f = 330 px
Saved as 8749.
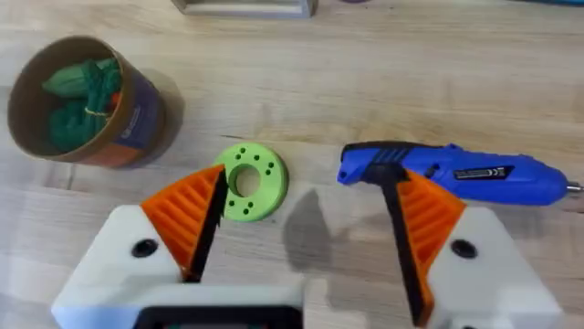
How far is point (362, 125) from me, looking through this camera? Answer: The camera is 14.8 inches from point (362, 125).
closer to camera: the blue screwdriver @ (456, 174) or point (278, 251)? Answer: The blue screwdriver @ (456, 174) sits closer.
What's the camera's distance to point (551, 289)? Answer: Approximately 12.1 inches.
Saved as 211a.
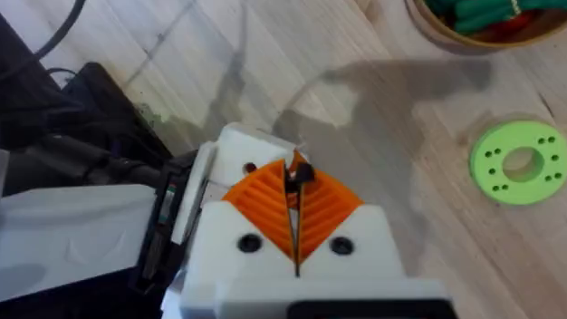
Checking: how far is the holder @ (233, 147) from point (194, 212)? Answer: It's about 2.0 inches.
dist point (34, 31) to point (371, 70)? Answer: 17.0 inches
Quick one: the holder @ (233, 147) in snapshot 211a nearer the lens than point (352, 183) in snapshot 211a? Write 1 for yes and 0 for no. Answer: 1
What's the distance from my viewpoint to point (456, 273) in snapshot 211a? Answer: Estimated at 15.4 inches.
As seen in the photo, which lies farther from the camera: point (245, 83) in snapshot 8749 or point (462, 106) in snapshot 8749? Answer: point (245, 83) in snapshot 8749
